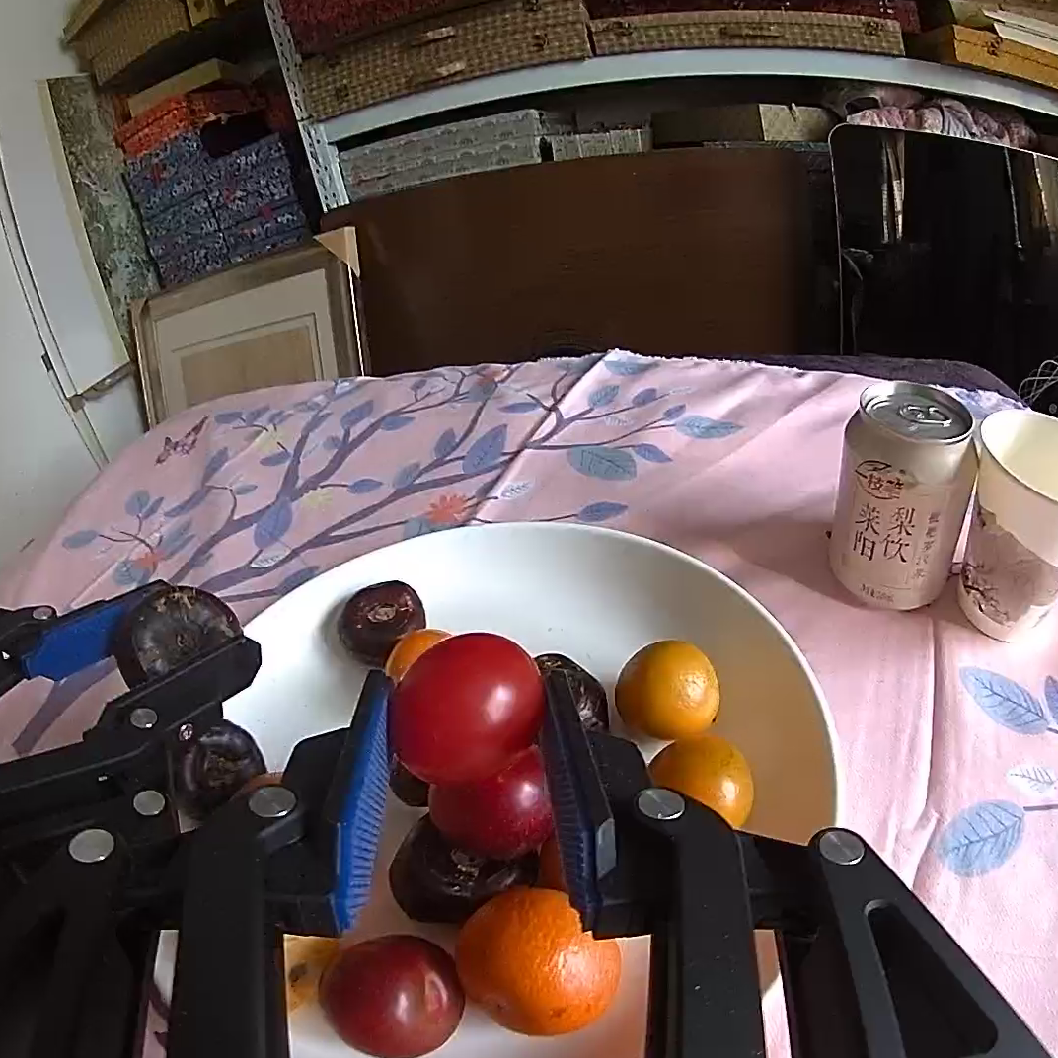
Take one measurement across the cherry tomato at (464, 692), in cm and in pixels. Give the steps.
Actual size ≈ 2.9 cm
Edge pixels: (459, 635), (472, 780)
Size in the image = √((472 − 459)² + (780 − 635)²) = 146 px
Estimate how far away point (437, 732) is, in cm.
10.8
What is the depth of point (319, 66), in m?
0.857
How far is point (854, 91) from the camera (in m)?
0.674
